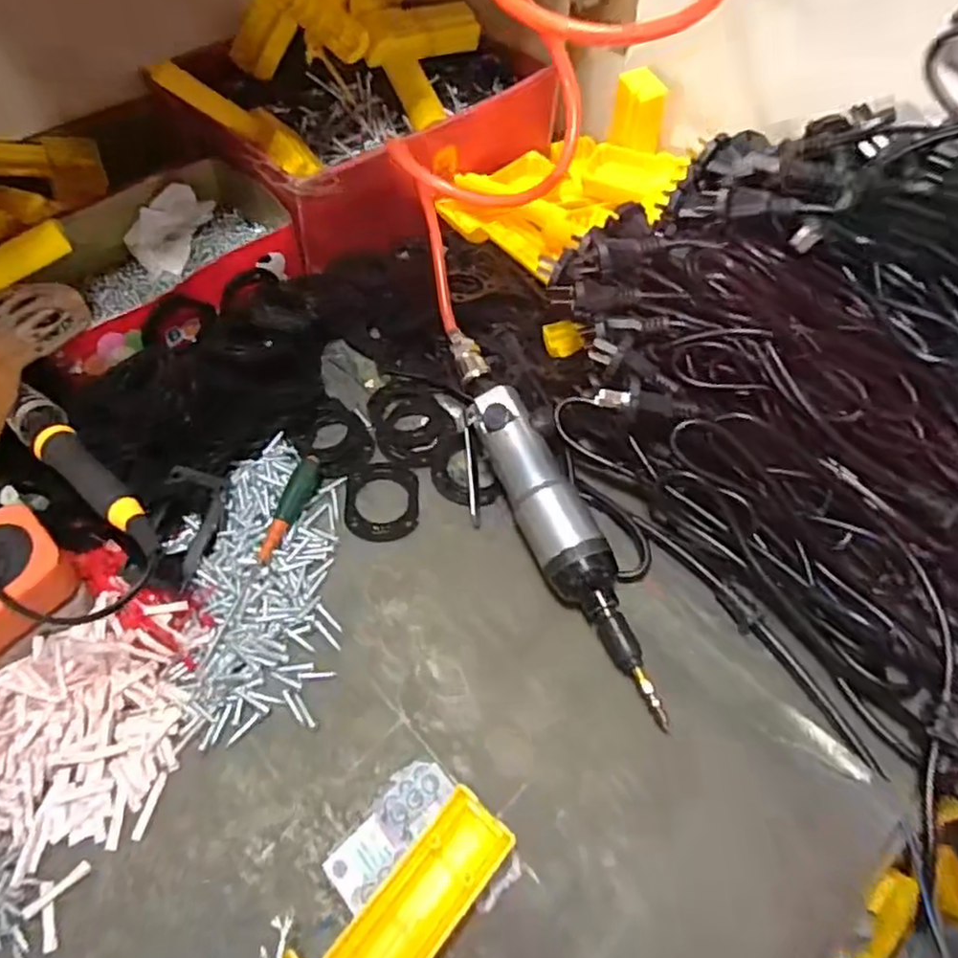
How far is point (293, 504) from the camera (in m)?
0.440
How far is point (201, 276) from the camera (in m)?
0.530
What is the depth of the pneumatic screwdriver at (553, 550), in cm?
43.3
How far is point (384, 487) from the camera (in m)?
0.464
